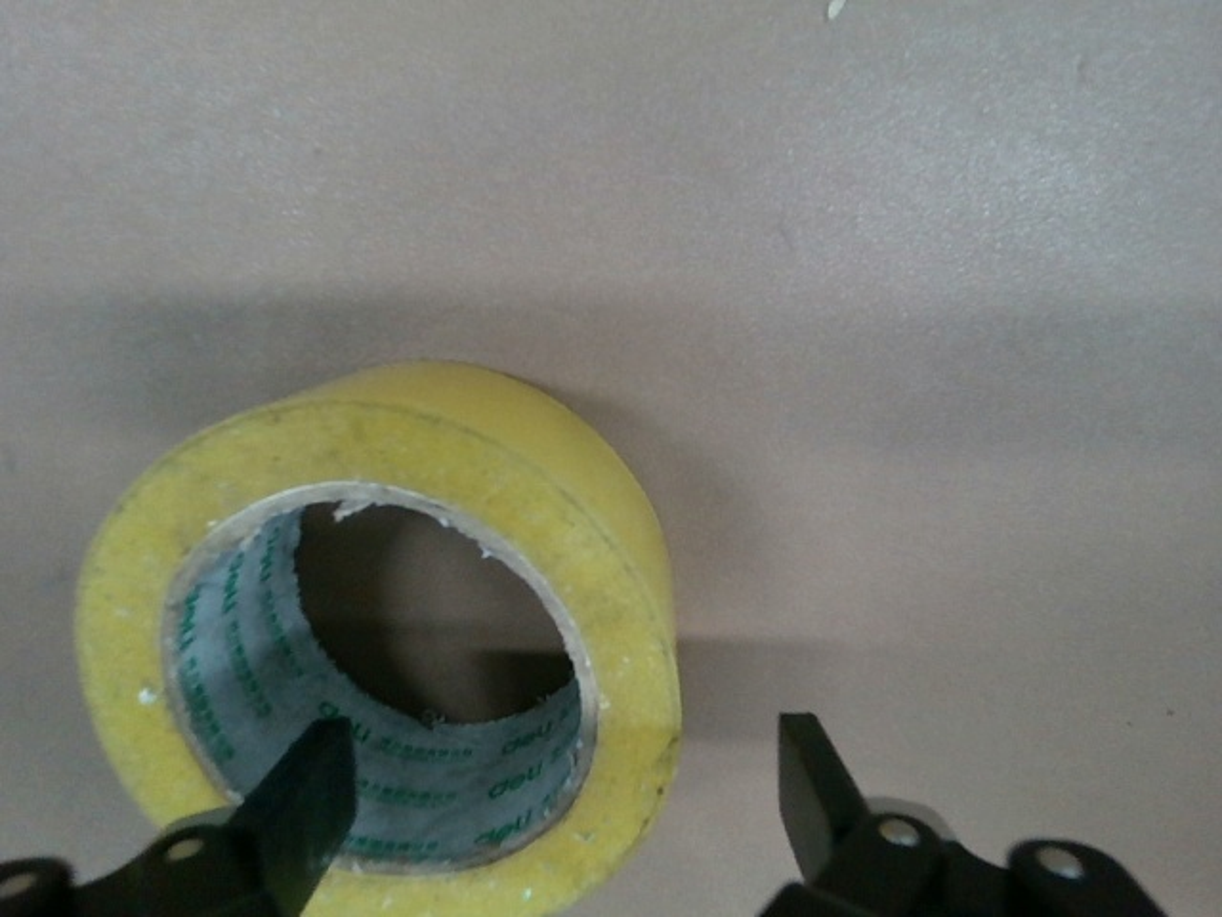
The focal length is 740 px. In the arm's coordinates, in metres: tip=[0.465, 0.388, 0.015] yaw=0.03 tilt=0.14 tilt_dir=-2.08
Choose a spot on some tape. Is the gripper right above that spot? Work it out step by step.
Tape: at (503, 816)
Where the gripper would land: (566, 730)
Gap right in the picture ≈ -0.011 m
Gap up in the picture ≈ -0.007 m
Picture right, in the arm's axes = (cos(yaw), sin(yaw)) = (cos(0.03), sin(0.03)) = (1.000, 0.030)
Picture up, in the arm's axes = (-sin(yaw), cos(yaw)) = (-0.030, 1.000)
Move = gap right * picture right + gap up * picture up = -0.011 * (1.000, 0.030) + (-0.007) * (-0.030, 1.000) = (-0.011, -0.007) m
Goal = tip + move = (0.465, 0.388) + (-0.011, -0.007) = (0.454, 0.381) m
Distance to move = sqrt((-0.011)^2 + (-0.007)^2) = 0.013 m
Lined up (within 0.02 m)? 0.013 < 0.02, so yes
